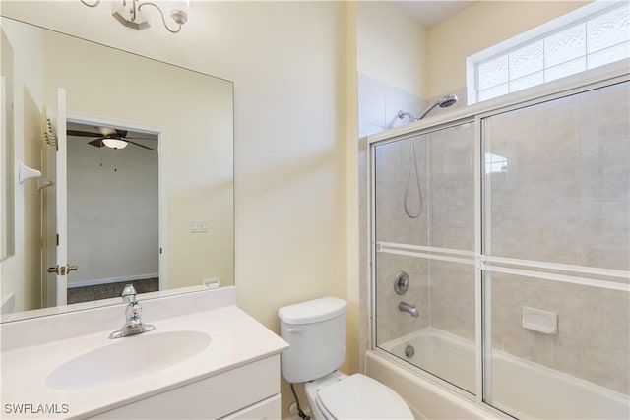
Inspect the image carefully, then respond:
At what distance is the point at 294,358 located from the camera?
4.82 ft

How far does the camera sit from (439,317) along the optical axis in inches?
89.0

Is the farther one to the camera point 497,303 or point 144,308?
point 497,303

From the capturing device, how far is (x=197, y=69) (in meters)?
1.37

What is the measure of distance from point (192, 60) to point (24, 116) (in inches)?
26.4

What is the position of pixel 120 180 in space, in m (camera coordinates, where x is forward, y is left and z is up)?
(1.20, 0.80, 0.12)

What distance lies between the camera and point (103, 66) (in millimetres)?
1148

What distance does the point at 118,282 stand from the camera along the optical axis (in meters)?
1.18

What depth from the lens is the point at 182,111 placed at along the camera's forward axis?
4.42ft

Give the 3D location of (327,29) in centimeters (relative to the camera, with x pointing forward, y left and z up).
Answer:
(185, -8, 115)

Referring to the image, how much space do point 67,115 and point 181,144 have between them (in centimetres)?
41

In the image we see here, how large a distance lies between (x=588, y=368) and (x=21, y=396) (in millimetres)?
2483

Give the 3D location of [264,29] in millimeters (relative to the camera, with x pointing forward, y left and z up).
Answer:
(1574, 275, 982)

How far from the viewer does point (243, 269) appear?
59.3 inches

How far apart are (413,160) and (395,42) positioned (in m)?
0.91

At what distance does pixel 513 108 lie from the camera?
1.36 m

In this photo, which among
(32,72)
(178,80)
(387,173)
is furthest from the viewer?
(387,173)

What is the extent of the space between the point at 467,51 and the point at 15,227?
2.78m

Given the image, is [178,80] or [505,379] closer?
[178,80]

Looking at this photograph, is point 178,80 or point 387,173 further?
point 387,173

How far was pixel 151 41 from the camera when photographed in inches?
49.0

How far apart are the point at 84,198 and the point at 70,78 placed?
454 mm

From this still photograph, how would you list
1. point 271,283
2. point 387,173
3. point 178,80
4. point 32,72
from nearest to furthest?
point 32,72 < point 178,80 < point 271,283 < point 387,173
